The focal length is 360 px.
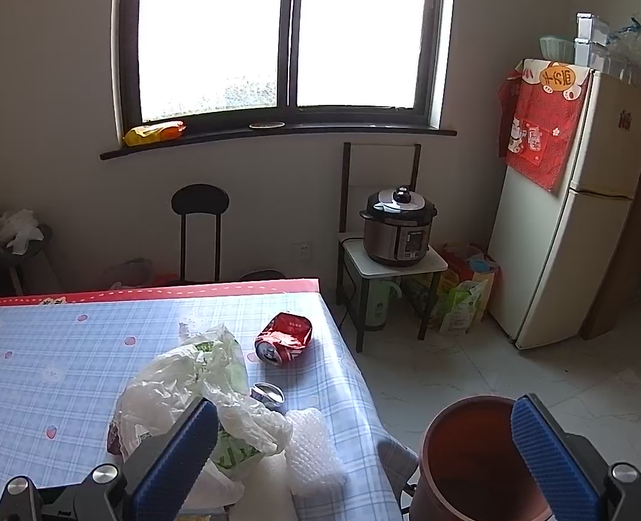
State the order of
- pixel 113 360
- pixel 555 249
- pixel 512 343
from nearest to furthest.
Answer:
pixel 113 360 → pixel 555 249 → pixel 512 343

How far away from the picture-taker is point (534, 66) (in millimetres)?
1242

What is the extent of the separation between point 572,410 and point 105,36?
8.321ft

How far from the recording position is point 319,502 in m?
0.377

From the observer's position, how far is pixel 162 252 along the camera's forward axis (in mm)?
1571

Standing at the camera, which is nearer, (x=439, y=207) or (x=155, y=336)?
(x=155, y=336)

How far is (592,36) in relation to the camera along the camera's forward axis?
35.88 inches

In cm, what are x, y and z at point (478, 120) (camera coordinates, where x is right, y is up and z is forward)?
(74.6, 70.3, 156.3)

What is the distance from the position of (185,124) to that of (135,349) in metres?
1.126

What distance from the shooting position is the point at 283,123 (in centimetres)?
147.0

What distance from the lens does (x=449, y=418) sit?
1.761ft

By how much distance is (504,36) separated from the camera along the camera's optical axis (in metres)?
1.347

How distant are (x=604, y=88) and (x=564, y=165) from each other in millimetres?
381

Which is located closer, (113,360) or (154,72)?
(113,360)

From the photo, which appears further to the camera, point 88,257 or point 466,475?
point 88,257

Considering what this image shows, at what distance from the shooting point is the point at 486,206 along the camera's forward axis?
1.818 metres

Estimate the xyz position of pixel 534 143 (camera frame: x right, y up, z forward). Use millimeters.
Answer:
(914, 539, 1335)

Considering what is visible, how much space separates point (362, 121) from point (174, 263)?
1089mm

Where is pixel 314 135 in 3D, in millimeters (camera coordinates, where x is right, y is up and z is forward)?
(-32, 533, 1484)

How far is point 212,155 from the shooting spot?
4.658 ft

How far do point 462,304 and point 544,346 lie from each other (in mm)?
549

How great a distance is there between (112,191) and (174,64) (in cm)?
59.7

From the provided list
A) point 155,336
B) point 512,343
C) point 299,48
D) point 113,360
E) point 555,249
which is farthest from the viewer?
point 512,343
